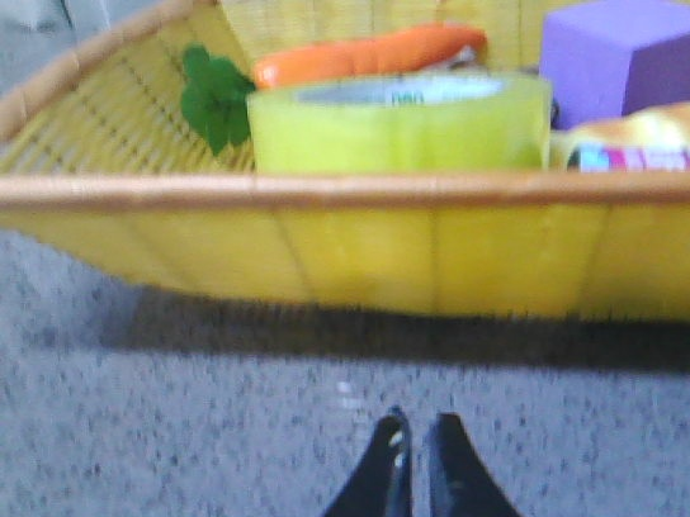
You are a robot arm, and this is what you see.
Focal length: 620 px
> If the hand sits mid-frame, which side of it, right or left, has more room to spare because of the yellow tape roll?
left
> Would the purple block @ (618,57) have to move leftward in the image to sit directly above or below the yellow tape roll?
yes
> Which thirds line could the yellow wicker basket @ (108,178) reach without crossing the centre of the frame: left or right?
left
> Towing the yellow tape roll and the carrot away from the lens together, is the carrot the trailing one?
no
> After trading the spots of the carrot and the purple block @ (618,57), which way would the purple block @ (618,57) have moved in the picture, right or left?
left
